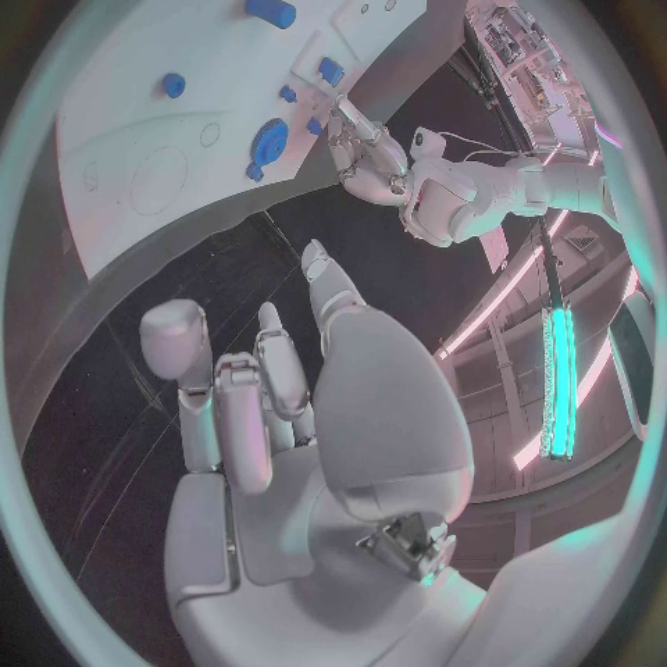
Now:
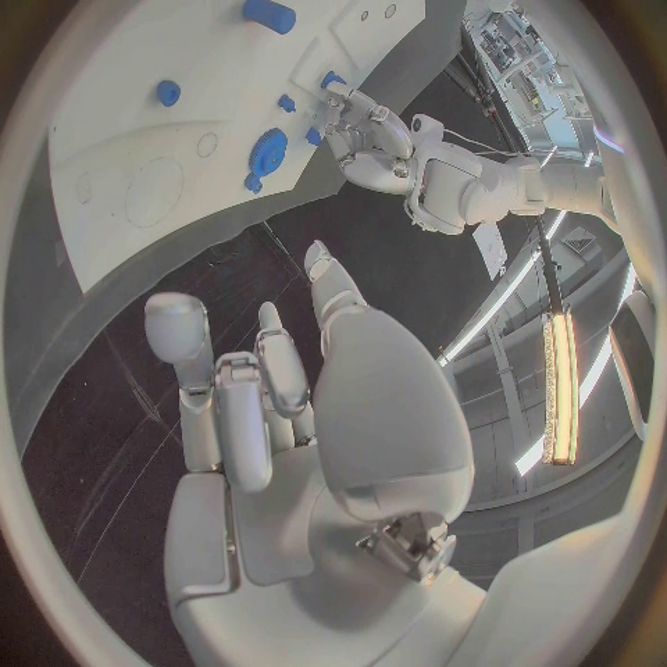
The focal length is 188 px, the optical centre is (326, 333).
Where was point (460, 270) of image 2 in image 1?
[461, 262]
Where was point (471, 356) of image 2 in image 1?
[471, 350]
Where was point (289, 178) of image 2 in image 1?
[290, 167]
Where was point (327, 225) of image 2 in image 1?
[327, 215]
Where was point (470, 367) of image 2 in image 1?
[470, 361]
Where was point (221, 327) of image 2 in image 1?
[222, 316]
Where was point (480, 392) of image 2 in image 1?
[479, 386]
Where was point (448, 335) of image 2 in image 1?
[448, 327]
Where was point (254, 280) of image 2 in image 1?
[255, 269]
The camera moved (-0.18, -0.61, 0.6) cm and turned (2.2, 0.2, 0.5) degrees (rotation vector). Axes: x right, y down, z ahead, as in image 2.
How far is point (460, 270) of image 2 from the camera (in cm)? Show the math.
In image 1: (461, 262)
Lens distortion: too large to triangulate
Depth ≈ 96.2 cm
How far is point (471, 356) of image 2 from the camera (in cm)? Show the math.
In image 1: (471, 350)
Lens distortion: too large to triangulate
Depth ≈ 218.6 cm
